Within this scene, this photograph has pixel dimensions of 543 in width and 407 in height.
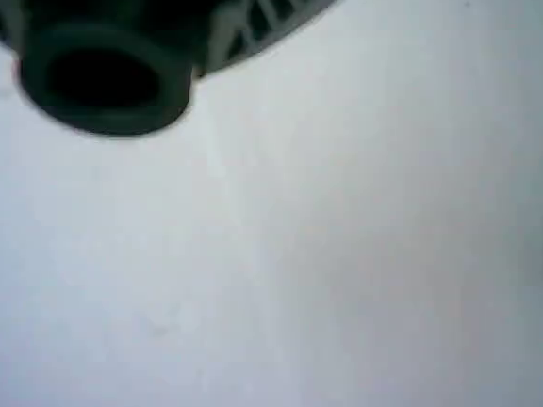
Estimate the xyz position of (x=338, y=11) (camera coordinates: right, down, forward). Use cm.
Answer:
(2.4, -6.7, 14.8)

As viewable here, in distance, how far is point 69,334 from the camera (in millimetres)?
186

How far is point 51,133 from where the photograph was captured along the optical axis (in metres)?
0.149

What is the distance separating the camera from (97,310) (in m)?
0.183

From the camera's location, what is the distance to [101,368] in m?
0.196

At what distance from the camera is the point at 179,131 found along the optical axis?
15.8cm

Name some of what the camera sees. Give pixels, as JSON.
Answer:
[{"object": "black plastic sleeve", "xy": [105, 87]}]

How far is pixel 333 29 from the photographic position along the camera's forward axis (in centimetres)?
15.1

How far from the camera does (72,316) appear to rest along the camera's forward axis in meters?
0.182

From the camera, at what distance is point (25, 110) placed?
14.4 cm
